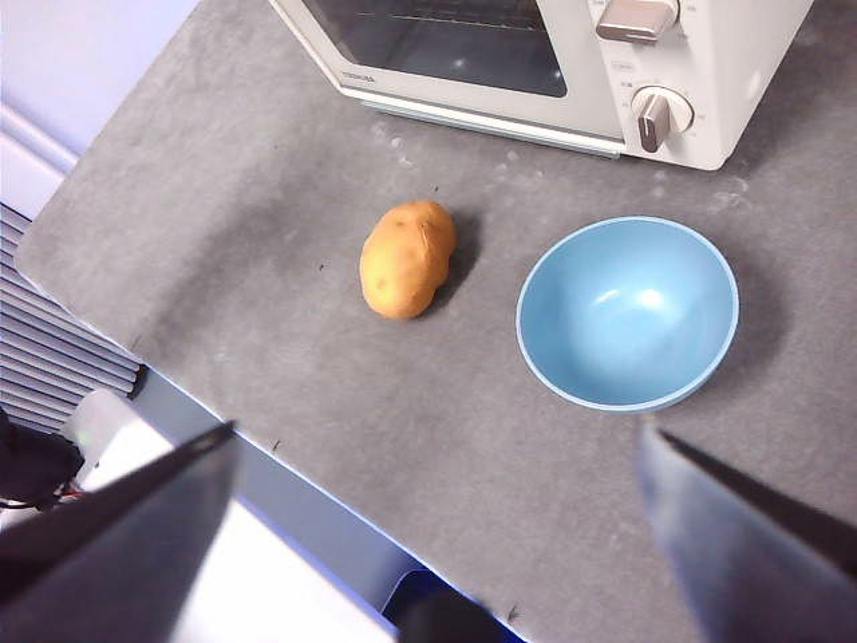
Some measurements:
Would it be wrong to say the cream TOSHIBA oven near (576, 60) is in the right half of the picture?
Options: no | yes
no
If this photo were mirrored horizontally, would the golden-brown potato near (409, 259) appear to the left or right of the cream TOSHIBA oven near (576, 60)?
Options: left | right
right
Pulling a blind down over this picture from the top, which disappears first: the cream TOSHIBA oven near (576, 60) or the golden-brown potato near (409, 259)?
Options: the golden-brown potato | the cream TOSHIBA oven
the cream TOSHIBA oven
